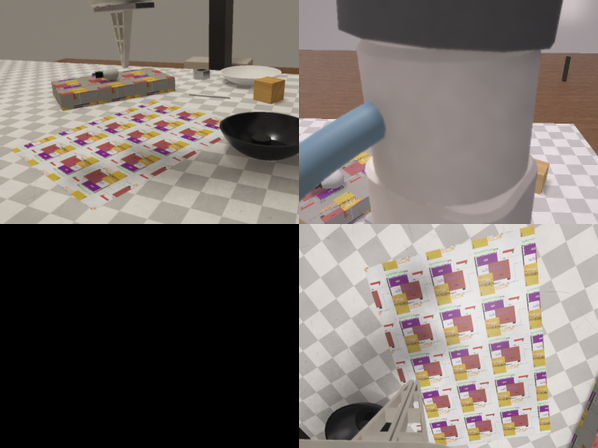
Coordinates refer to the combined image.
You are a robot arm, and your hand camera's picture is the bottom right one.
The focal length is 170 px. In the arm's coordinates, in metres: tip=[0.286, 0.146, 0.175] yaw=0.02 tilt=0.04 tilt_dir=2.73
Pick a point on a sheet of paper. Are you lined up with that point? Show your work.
Sheet of paper: at (469, 337)
Going straight down, the gripper lands at: (434, 338)
Offset right in the picture: about 0.048 m
Offset up in the picture: about 0.003 m
Picture right, in the arm's axes = (cos(yaw), sin(yaw)) = (cos(0.02), sin(0.02)) = (1.000, 0.020)
Picture up, in the arm's axes = (-sin(yaw), cos(yaw)) = (-0.020, 1.000)
Move = offset right * picture right + offset up * picture up = 0.048 * (1.000, 0.020) + 0.003 * (-0.020, 1.000) = (0.048, 0.004) m
Goal = tip + move = (0.286, 0.146) + (0.048, 0.004) = (0.334, 0.150) m
Distance to move = sqrt(0.048^2 + 0.004^2) = 0.048 m
Lined up (within 0.02 m)? 0.048 >= 0.02, so no
